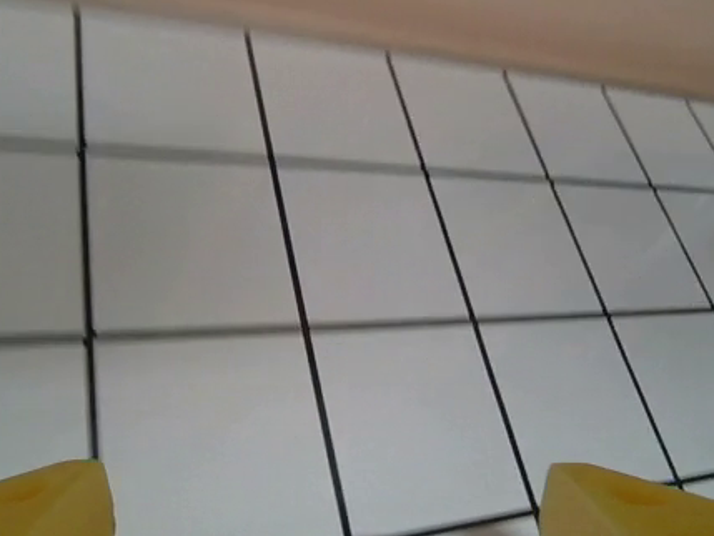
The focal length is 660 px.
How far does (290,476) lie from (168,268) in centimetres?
10.9

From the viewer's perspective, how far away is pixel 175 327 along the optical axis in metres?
0.292

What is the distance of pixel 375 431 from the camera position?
0.308m

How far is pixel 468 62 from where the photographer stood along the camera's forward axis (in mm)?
484

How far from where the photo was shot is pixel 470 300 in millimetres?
371

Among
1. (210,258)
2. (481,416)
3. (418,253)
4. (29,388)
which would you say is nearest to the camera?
(29,388)

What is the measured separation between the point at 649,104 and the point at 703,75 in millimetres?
93

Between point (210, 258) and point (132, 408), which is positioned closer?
point (132, 408)

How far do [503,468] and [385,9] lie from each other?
1.010 ft

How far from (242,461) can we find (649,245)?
32.6 cm

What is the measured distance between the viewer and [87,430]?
25.6 centimetres

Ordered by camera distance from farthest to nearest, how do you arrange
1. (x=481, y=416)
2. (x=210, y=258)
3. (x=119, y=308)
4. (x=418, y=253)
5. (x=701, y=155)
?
(x=701, y=155) → (x=418, y=253) → (x=481, y=416) → (x=210, y=258) → (x=119, y=308)

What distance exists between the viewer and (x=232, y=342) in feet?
0.985

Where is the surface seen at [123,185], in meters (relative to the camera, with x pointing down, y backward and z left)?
(-0.040, -0.316, 0.115)

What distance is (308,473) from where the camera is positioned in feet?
0.936

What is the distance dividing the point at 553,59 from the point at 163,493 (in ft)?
1.452

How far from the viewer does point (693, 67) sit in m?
0.593

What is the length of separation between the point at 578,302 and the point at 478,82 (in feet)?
0.574

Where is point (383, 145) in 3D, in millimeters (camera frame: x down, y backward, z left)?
(-75, -403, -16)

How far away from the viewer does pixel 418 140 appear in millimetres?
419

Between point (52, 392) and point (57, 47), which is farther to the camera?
point (57, 47)

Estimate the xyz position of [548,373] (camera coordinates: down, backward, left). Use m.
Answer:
(0.058, -0.369, -0.104)

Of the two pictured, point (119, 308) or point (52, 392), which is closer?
point (52, 392)
